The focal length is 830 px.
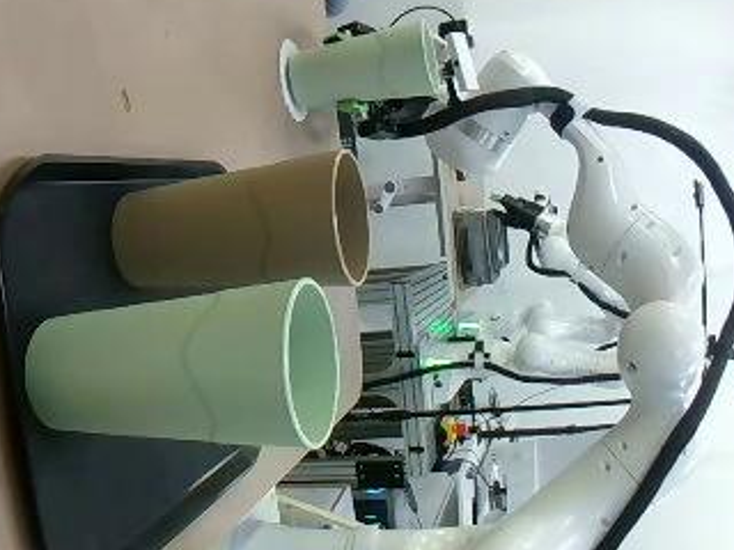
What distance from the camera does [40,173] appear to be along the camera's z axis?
43.8 centimetres

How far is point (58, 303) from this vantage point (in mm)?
461

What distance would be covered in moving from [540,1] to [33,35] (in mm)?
3210

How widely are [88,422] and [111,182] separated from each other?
178 mm

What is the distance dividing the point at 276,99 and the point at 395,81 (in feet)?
0.470

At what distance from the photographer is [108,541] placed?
50.2 cm

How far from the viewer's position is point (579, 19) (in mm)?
3359

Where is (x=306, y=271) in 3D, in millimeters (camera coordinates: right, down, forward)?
(-36, -2, 495)

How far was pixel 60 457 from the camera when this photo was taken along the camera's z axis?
0.457m

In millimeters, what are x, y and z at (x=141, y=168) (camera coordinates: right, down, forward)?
(-155, -75, 556)

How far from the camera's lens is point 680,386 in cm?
94.7

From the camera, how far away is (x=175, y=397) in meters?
0.394

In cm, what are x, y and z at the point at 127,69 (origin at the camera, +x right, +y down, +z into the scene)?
(-17.5, -15.3, 58.5)

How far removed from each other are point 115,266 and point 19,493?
17.0 centimetres

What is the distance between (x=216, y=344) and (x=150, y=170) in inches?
8.87

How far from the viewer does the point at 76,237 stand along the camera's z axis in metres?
0.489

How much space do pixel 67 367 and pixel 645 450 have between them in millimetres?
744

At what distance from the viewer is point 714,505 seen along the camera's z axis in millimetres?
3533
